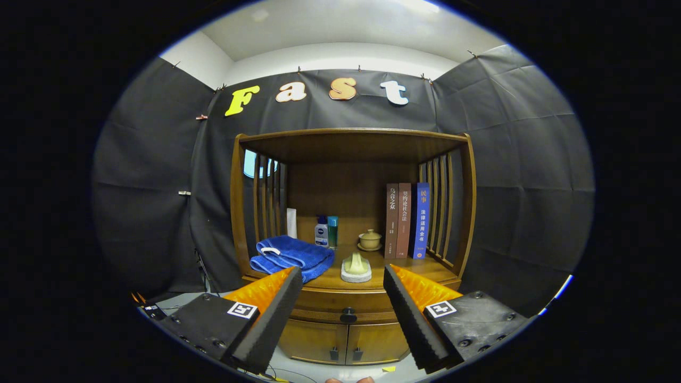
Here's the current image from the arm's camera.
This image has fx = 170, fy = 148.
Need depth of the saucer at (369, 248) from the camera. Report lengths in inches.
roughly 22.5 inches

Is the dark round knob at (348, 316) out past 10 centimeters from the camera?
yes

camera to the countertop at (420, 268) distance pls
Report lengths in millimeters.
roughly 410 millimeters

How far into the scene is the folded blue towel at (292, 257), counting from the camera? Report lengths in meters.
roughly 0.386 meters

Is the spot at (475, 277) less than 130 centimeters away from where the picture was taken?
yes

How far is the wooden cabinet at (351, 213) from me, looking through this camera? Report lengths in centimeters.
roughly 66.8 centimeters

